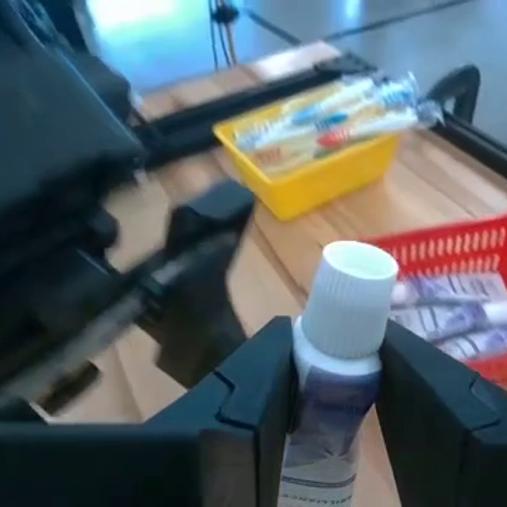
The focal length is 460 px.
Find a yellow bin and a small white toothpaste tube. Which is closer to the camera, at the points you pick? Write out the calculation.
Yellow bin: pixel (292, 192), depth ≈ 39.4 cm
Small white toothpaste tube: pixel (342, 323), depth ≈ 8.6 cm
Comparison: 8.6 < 39.4
Closer to the camera: small white toothpaste tube
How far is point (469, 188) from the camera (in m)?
0.441
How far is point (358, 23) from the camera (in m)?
3.013
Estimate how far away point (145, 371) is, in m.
0.322
